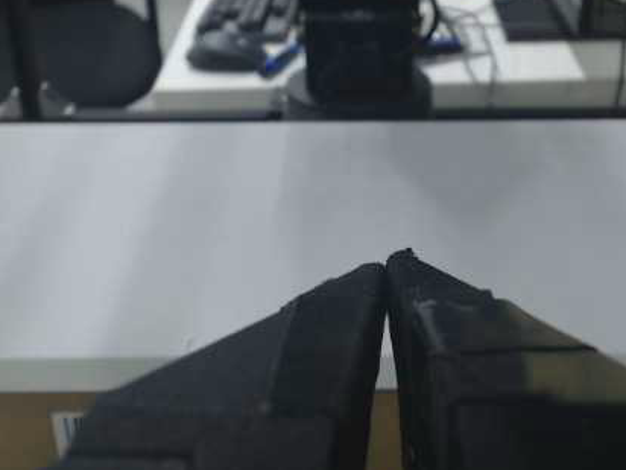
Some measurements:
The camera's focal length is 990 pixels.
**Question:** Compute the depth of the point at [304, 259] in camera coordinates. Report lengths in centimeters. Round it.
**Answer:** I'd estimate 44 cm.

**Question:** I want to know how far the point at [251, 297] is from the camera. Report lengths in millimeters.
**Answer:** The camera is 418 mm from the point at [251, 297].

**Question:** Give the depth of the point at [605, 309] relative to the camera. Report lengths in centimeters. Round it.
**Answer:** About 41 cm.

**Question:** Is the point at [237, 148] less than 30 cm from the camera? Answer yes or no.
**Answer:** no

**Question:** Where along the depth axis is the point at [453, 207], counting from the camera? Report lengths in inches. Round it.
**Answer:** Estimated at 19 in.

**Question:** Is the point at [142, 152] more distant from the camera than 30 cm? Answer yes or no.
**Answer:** yes

